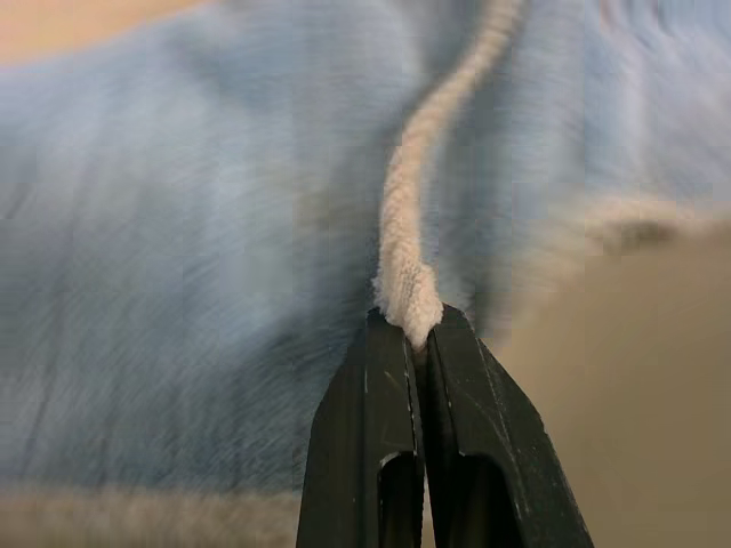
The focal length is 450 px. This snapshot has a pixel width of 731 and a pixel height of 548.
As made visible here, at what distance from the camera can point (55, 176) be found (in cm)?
10.5

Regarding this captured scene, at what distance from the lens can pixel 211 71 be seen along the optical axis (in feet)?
0.409

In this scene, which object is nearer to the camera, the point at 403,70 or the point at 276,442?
the point at 276,442

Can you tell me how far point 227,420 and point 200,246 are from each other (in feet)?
0.130

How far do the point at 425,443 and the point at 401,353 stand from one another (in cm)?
1.5

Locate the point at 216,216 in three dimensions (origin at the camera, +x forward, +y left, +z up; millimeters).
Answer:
(107, 35, 14)

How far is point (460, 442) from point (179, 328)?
0.063 meters

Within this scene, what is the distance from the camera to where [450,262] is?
106mm

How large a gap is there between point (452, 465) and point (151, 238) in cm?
8.1

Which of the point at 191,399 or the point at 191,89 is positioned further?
the point at 191,89

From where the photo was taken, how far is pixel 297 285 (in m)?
0.101

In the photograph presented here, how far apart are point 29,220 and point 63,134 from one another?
29 mm

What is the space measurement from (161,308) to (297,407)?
3.6cm

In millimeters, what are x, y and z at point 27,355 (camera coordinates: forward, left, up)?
(87, 66, -16)

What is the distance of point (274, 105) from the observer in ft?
0.396

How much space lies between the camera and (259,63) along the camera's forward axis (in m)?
0.125

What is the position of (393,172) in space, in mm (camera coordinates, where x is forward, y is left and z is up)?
(107, -7, 24)

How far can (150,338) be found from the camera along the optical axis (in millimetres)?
93

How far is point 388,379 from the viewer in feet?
0.228

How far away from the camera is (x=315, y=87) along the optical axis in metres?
0.123

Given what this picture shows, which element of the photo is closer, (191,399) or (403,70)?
(191,399)
